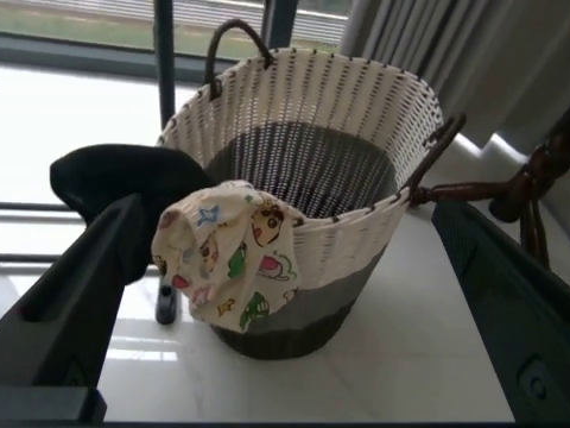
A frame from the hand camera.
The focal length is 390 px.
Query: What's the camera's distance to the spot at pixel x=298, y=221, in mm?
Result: The depth is 402 millimeters.
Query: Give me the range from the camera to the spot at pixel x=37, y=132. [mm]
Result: The spot at pixel x=37, y=132 sits about 1011 millimeters away.
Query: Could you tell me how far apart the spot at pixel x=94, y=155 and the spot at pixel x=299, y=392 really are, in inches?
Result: About 23.3 inches apart.
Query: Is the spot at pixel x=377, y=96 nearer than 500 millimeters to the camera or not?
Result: No.
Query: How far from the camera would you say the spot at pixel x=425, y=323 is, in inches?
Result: 35.0 inches or so.
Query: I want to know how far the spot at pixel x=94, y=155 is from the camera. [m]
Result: Approximately 0.353 meters.
